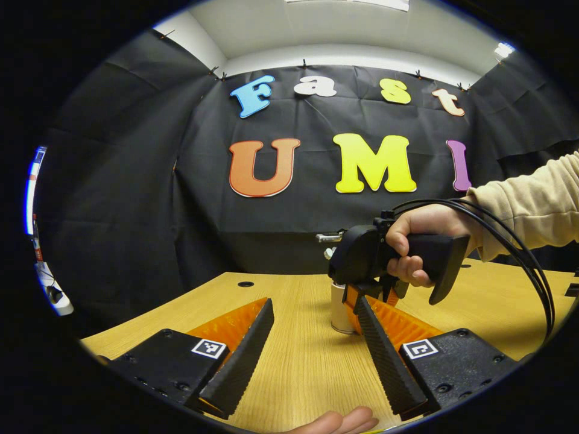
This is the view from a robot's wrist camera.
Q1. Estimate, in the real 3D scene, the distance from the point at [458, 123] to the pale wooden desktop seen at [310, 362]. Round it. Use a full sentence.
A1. The point at [458, 123] and the pale wooden desktop seen at [310, 362] are 55 in apart.

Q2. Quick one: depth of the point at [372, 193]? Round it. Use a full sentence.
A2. The camera sees the point at [372, 193] at a depth of 28 in.

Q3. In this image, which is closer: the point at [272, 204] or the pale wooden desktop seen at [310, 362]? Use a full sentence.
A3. Looking at the point at [272, 204] and the pale wooden desktop seen at [310, 362], the camera sits closer to the pale wooden desktop seen at [310, 362].

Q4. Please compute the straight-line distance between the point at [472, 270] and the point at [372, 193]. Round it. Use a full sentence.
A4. The segment joining the point at [472, 270] and the point at [372, 193] has a length of 21 in.

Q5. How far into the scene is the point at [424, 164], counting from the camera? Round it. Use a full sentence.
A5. The estimated depth of the point at [424, 164] from the camera is 27 in.

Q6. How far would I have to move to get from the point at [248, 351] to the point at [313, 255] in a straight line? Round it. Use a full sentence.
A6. A string stretched from the point at [248, 351] to the point at [313, 255] would measure 25 in.

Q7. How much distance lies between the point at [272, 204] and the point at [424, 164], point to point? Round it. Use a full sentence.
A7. The actual distance between the point at [272, 204] and the point at [424, 164] is close to 28 in.

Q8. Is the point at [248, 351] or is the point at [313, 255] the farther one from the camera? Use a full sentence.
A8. Ranking the point at [248, 351] and the point at [313, 255] by depth, the farther comes out as the point at [313, 255].

